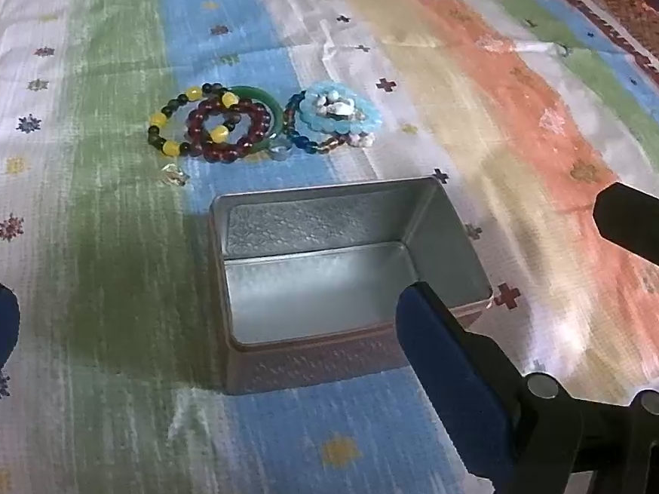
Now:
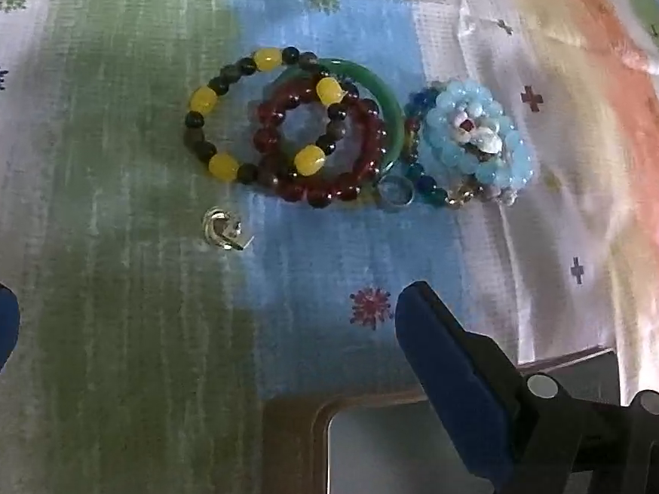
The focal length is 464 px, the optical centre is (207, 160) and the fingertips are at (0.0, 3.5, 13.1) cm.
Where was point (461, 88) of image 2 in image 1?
[321, 85]
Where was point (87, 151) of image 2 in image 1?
[92, 150]
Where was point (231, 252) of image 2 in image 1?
[179, 186]
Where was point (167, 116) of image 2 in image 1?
[137, 130]
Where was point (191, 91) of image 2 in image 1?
[150, 116]
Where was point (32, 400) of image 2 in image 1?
[62, 266]
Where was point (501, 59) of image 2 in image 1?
[357, 67]
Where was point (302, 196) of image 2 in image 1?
[219, 157]
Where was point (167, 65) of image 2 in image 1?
[134, 105]
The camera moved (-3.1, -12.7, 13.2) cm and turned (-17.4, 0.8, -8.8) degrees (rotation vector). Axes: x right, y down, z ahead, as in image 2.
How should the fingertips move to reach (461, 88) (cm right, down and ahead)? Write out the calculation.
Same point in image 1: (321, 85)
Lens distortion: significant, but it mostly cancels in the depth
Corrected for the turn = (321, 85) rotated by (17.4, -0.8, 8.8) degrees = (347, -50)
Disparity in y = -50 − 88 = -138 px
Pixels from centre = -50 − 160 = -210 px
Depth = (focal length × move down − pixels from centre × move ahead) / disparity = (464 × (-12.7) − (-210) × 13.2) / (-138) = (-5892.8 − (-2772)) / (-138) = -3120.8 / (-138) = 22.6 cm
Right of the camera ≈ 13.9 cm
Down from the camera ≈ -3.9 cm
Offset = (right, down, depth) − fingertips = (13.9, -3.9, 22.6) − (0.0, 3.5, 13.1) = (13.9, -7.4, 9.5) cm
Would the fingertips close on that exact spot? no
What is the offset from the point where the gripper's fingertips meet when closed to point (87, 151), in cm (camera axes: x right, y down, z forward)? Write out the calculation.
Same point in image 1: (92, 150)
Lens distortion: small
Corrected for the turn = (92, 150) rotated by (17.4, -0.8, 8.8) degrees = (92, -16)
Disparity in y = -16 − 151 = -167 px
Pixels from centre = -16 − 160 = -176 px
Depth = (focal length × move down − pixels from centre × move ahead) / disparity = (464 × (-12.7) − (-176) × 13.2) / (-167) = (-5892.8 − (-2323.2)) / (-167) = -3569.6 / (-167) = 21.4 cm
Right of the camera ≈ -5.7 cm
Down from the camera ≈ -0.4 cm
Offset = (right, down, depth) − fingertips = (-5.7, -0.4, 21.4) − (0.0, 3.5, 13.1) = (-5.7, -3.9, 8.3) cm
Would the fingertips close on that exact spot? no
